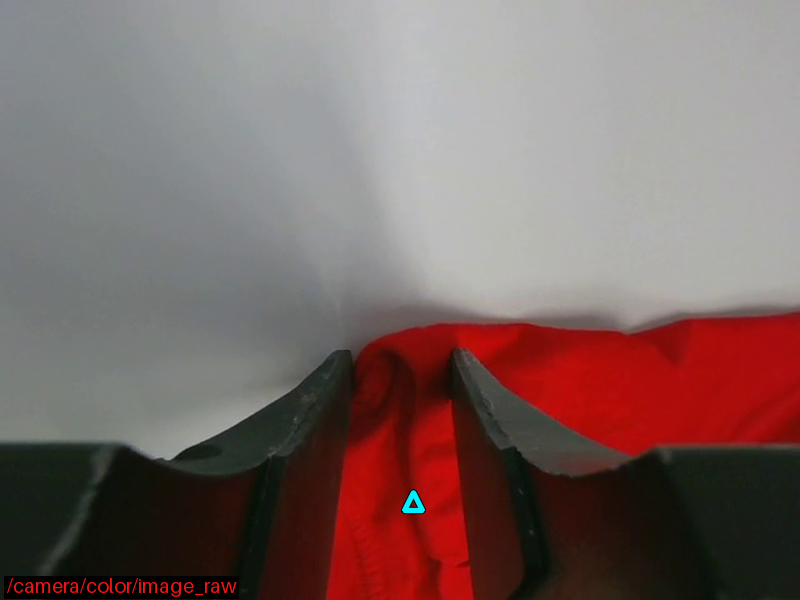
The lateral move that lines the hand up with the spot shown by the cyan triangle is 0.5 cm to the right.
